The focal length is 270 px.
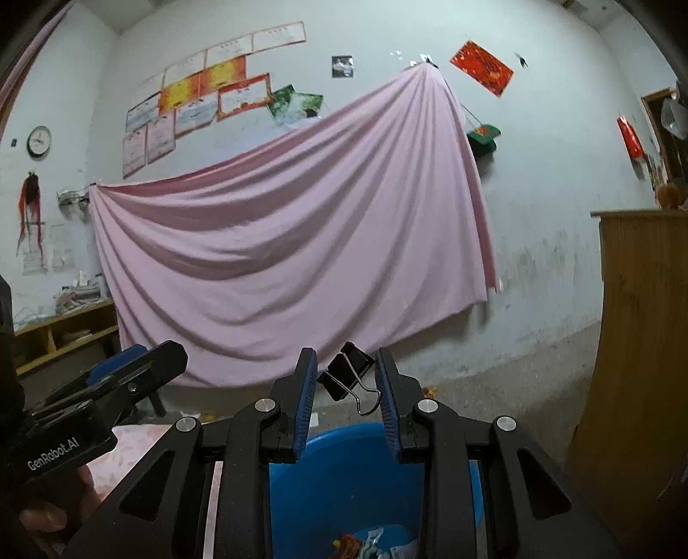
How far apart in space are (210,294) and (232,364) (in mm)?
308

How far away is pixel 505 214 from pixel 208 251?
130.7cm

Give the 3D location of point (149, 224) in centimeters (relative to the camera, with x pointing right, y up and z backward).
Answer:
(-88.6, 29.0, -96.6)

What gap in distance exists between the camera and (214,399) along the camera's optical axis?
1145 mm

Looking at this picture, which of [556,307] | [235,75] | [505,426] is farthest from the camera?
[556,307]

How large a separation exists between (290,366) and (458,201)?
93.2 cm

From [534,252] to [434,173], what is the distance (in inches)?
25.40

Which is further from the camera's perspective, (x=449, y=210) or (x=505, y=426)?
(x=449, y=210)

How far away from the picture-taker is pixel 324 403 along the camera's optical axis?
1.14 meters

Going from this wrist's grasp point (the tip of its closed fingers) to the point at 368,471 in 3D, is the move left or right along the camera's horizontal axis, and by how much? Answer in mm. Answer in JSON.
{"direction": "right", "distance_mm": 41}

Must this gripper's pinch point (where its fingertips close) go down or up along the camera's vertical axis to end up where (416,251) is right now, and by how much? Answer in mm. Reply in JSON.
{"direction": "up", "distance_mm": 171}

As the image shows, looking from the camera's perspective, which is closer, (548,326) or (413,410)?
(413,410)

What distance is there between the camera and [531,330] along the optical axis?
1080 mm

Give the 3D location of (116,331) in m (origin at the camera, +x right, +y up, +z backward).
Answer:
(-1.131, -0.227, -0.958)

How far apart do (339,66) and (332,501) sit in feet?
4.94

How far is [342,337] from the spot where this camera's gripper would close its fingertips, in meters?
0.89

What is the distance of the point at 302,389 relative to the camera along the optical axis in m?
0.09

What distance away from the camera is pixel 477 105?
935 mm

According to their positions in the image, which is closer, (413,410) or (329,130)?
(413,410)

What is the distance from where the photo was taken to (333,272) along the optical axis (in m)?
1.01

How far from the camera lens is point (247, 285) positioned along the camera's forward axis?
1.02m

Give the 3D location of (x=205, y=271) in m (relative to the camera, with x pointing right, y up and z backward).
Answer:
(-0.567, 0.062, -1.003)

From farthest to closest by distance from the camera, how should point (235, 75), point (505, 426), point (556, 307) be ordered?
point (556, 307)
point (235, 75)
point (505, 426)

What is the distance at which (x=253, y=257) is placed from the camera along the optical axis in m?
0.99

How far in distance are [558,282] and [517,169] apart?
2.048 ft

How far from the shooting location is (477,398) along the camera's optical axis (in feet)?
3.07

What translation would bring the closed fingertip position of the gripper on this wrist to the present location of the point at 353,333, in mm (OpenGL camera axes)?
(48, -143, -879)
